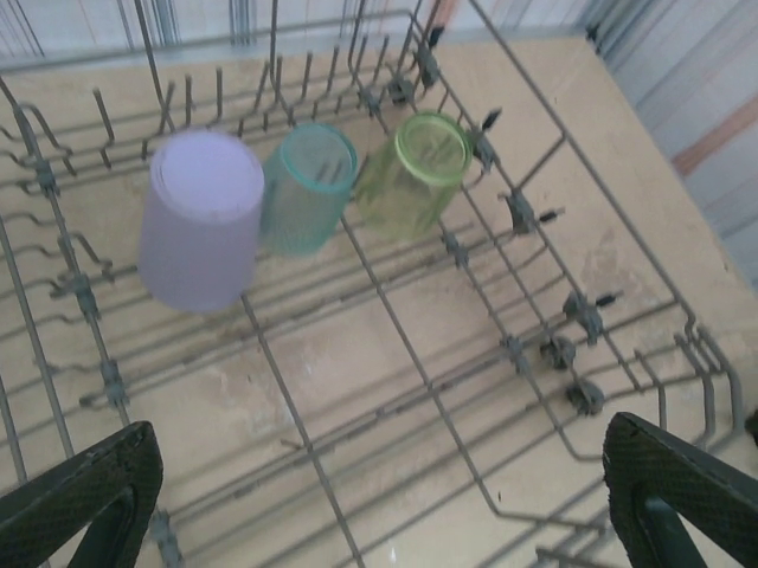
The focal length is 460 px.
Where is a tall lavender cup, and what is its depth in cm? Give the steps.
Location: (201, 221)
Edge pixels: (143, 214), (258, 228)
Span in pixels = √((258 - 143)² + (228 - 214)²) = 116 px
Physical span ≈ 6.7 cm
Depth = focal length · physical span / span in pixels = 460 · 6.7 / 116 = 26.6 cm
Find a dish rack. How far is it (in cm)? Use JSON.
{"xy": [359, 479], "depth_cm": 37.2}
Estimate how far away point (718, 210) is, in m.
0.65
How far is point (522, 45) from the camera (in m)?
0.65
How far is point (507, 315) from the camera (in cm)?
46.6
